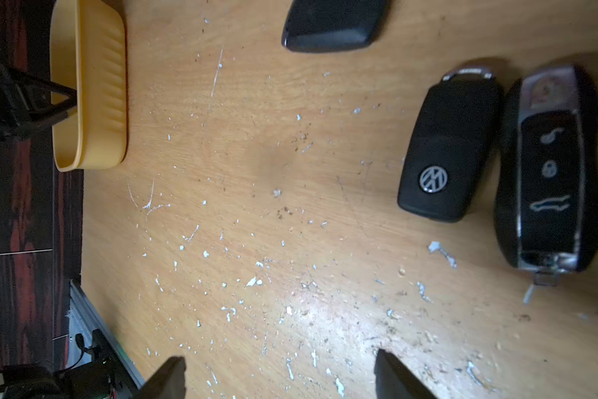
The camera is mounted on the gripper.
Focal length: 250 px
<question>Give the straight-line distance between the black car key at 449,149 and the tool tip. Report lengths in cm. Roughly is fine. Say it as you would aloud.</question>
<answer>Twelve centimetres.</answer>
